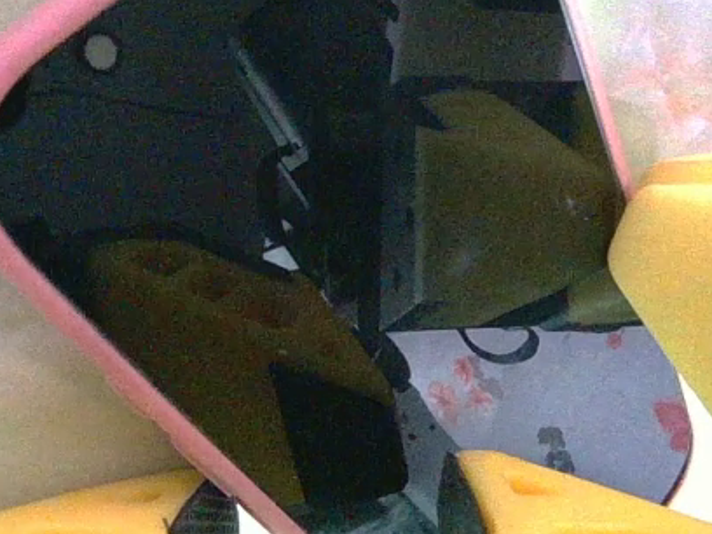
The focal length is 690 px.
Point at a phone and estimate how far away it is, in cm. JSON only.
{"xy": [295, 135], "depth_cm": 7.8}
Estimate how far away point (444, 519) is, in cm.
9.4
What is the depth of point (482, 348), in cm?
10.5
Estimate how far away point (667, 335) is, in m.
0.096
